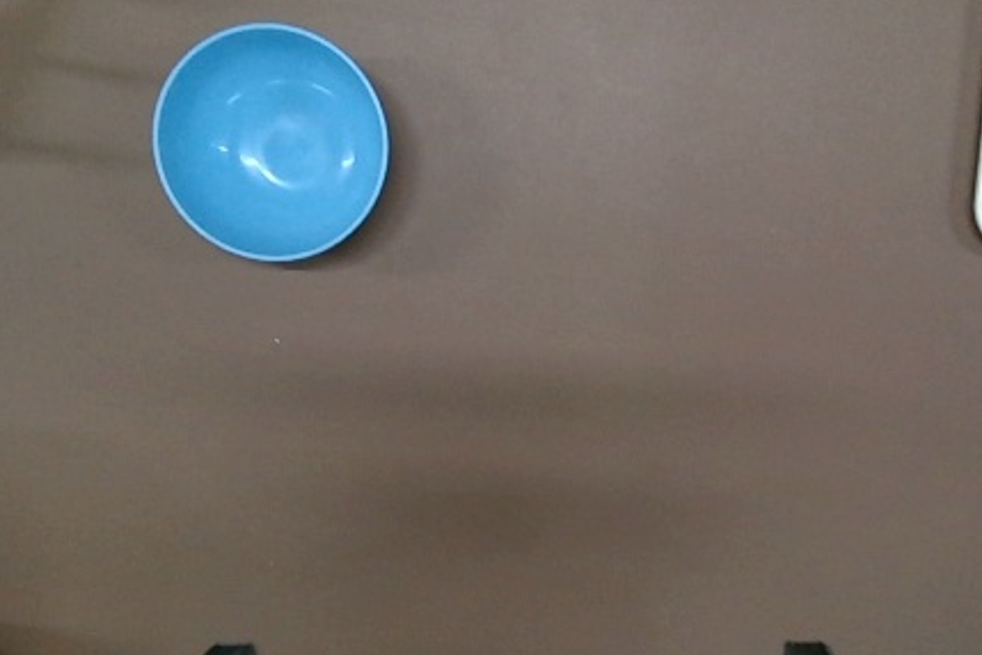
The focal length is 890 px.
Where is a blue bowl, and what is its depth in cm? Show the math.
Position in the image: (268, 122)
Endpoints: (271, 24), (271, 259)
Size in pixels = 259 - 24 = 235 px
Real size ≈ 13.5 cm
Depth = focal length * real size / size in pixels = 890 * 13.5 / 235 = 51.1 cm
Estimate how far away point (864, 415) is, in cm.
59.5
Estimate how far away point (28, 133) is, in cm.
55.2
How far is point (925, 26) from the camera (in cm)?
56.0
